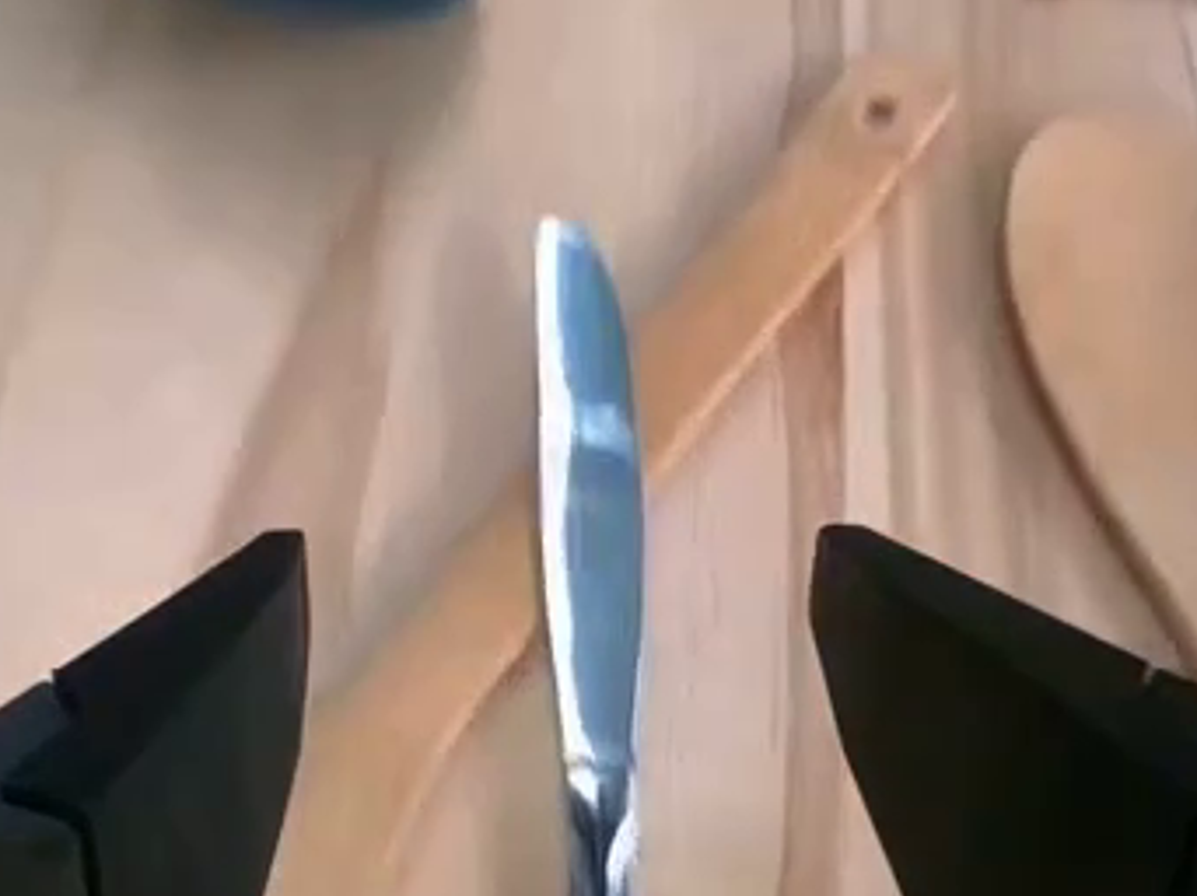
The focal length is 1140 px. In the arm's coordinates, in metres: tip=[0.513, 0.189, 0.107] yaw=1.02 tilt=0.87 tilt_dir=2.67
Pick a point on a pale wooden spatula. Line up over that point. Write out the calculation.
Pale wooden spatula: pixel (488, 617)
Going straight down, the gripper lands at: (589, 761)
Offset right in the image ≈ -0.017 m
Offset up in the image ≈ 0.026 m
Image right, in the arm's axes = (cos(yaw), sin(yaw)) = (cos(1.02), sin(1.02)) = (0.523, 0.852)
Image up, in the arm's axes = (-sin(yaw), cos(yaw)) = (-0.852, 0.523)
Move = offset right · image right + offset up · image up = -0.017 · (0.523, 0.852) + 0.026 · (-0.852, 0.523) = (-0.031, -0.001) m
Goal = tip + move = (0.513, 0.189) + (-0.031, -0.001) = (0.482, 0.188) m
Distance to move = √((-0.031)² + (-0.001)²) = 0.031 m
Already lined up (within 0.02 m)? 0.031 ≥ 0.02, so no
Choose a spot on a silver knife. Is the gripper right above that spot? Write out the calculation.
Silver knife: pixel (582, 498)
Going straight down, the gripper lands at: (589, 761)
Offset right in the image ≈ 0.001 m
Offset up in the image ≈ 0.045 m
Image right, in the arm's axes = (cos(yaw), sin(yaw)) = (cos(1.02), sin(1.02)) = (0.523, 0.852)
Image up, in the arm's axes = (-sin(yaw), cos(yaw)) = (-0.852, 0.523)
Move = offset right · image right + offset up · image up = 0.001 · (0.523, 0.852) + 0.045 · (-0.852, 0.523) = (-0.038, 0.024) m
Goal = tip + move = (0.513, 0.189) + (-0.038, 0.024) = (0.475, 0.213) m
Distance to move = √((-0.038)² + 0.024²) = 0.045 m
Lined up (within 0.02 m)? 0.045 ≥ 0.02, so no
